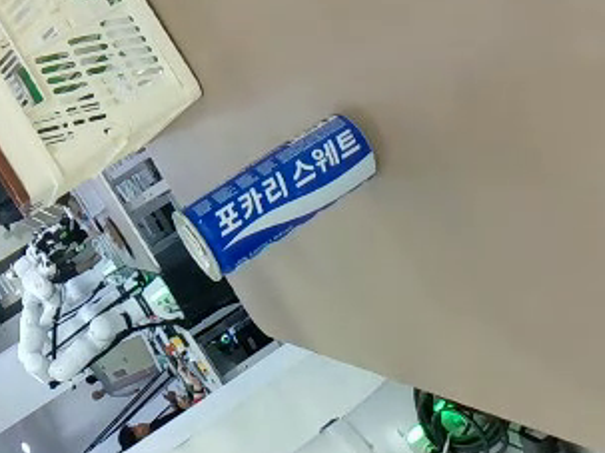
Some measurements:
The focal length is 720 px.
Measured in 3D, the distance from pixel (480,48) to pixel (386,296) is 30.8 cm.
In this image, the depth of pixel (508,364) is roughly 48.1 cm.
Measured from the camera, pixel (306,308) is 82.1 cm away.
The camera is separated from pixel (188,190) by 100.0 cm.
